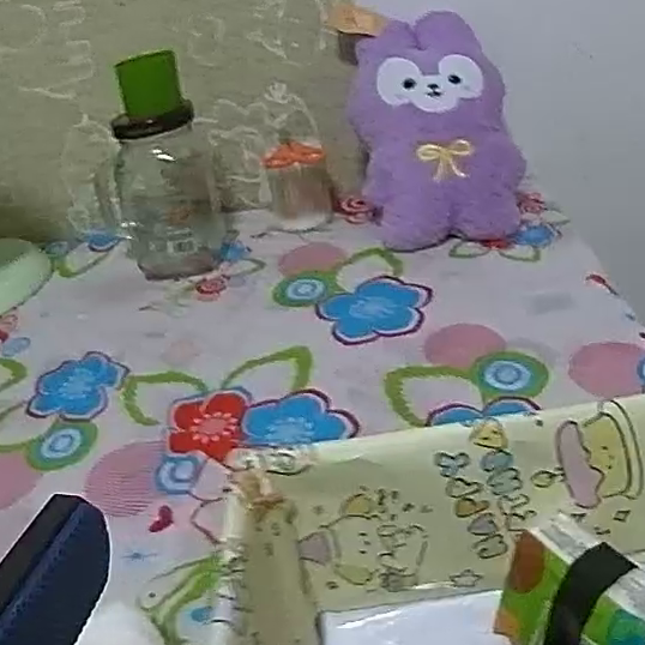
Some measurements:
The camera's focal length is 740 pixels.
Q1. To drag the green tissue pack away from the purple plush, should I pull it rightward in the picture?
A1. yes

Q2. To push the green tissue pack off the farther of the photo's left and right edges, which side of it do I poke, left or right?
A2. right

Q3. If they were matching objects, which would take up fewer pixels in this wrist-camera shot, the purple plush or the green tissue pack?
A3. the purple plush

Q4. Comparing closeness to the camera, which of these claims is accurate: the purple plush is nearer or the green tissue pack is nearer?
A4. the green tissue pack is nearer

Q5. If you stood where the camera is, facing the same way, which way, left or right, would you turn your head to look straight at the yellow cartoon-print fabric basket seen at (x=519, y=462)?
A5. right

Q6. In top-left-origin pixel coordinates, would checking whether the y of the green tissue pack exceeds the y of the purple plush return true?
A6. yes

